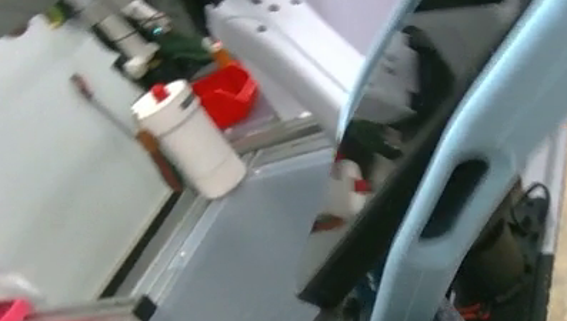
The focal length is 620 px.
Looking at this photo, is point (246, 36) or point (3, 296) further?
point (3, 296)

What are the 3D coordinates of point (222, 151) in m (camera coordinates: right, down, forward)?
(-0.084, -0.010, 0.936)

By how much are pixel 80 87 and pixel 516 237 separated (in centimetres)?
272.4

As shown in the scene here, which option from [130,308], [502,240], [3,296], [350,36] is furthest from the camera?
[3,296]

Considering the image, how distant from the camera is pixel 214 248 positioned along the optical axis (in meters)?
0.845

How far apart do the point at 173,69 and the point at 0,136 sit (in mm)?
1368

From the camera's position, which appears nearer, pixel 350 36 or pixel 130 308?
pixel 350 36

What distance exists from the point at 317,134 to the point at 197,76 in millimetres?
675

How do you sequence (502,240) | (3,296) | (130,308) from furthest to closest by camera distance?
1. (3,296)
2. (130,308)
3. (502,240)

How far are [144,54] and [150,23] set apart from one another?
9.9 cm

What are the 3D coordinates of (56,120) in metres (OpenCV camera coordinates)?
(-0.946, -0.158, 2.890)

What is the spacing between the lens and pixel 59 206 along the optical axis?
2.806 metres

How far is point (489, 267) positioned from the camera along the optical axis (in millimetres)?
461

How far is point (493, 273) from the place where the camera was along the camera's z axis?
1.524 ft

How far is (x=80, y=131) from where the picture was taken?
2.958 meters

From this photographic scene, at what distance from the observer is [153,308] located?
80.3cm

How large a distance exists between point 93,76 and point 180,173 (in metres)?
2.273

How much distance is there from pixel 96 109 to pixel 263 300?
251.1cm

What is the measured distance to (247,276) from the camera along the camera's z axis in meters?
0.744

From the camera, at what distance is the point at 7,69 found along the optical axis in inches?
110.11

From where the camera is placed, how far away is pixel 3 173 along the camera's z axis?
2.680m

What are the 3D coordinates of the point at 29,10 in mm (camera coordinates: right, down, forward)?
(-433, -256, 1210)
